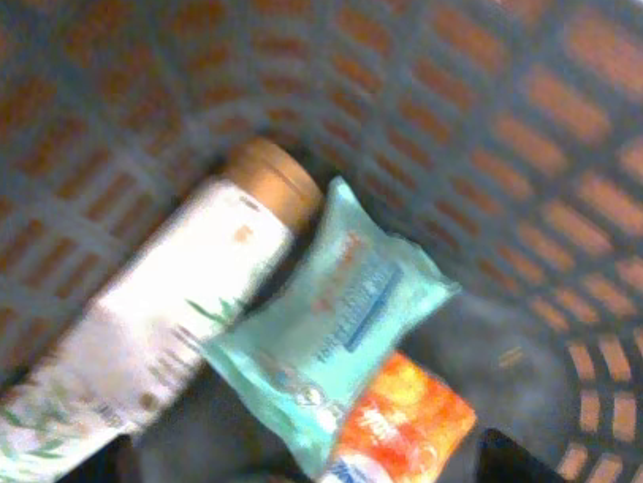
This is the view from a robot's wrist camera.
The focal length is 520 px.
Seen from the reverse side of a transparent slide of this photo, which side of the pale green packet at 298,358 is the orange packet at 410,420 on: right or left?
left
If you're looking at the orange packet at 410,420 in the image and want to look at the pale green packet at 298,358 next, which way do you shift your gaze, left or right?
left
